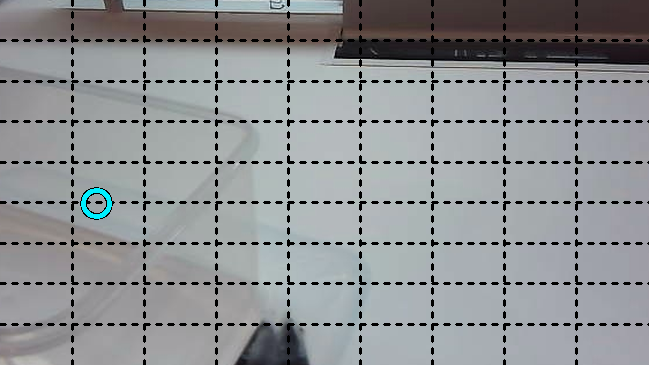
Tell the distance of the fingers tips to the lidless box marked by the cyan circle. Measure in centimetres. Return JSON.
{"answer_cm": 29.2}
